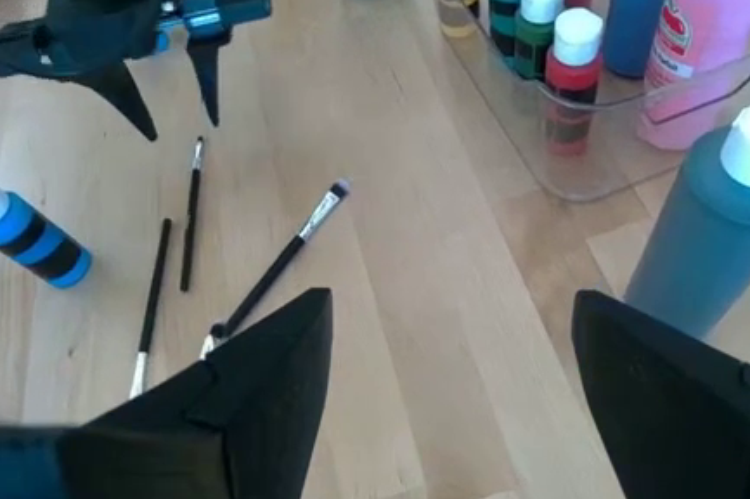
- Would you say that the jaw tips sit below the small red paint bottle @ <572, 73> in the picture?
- Yes
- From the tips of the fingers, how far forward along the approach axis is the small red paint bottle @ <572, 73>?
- About 25cm
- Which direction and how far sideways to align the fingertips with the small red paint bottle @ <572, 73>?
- 9cm right
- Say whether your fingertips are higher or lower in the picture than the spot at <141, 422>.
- Higher
